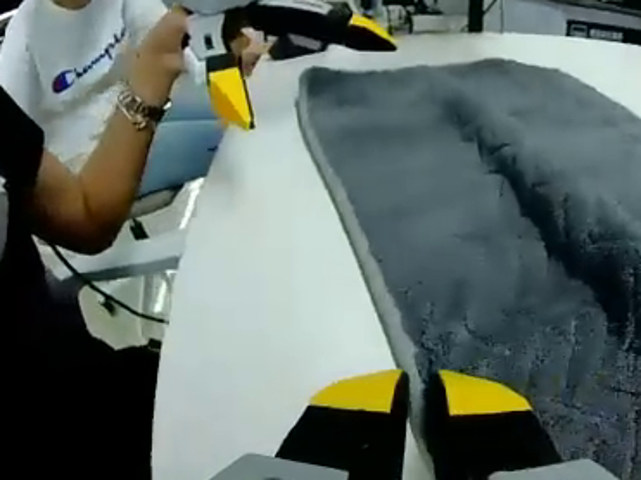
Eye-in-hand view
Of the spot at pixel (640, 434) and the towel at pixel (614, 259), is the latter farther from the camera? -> yes
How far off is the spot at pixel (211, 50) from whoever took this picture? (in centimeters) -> about 22.6 centimetres
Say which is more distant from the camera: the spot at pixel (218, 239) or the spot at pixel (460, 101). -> the spot at pixel (460, 101)
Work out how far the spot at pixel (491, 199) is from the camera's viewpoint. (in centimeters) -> about 17.8 centimetres
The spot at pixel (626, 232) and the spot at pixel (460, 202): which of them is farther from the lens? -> the spot at pixel (460, 202)
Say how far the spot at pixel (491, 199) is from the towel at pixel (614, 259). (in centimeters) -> about 7.6 centimetres
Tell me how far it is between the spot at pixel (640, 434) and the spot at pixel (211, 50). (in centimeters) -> about 31.0 centimetres
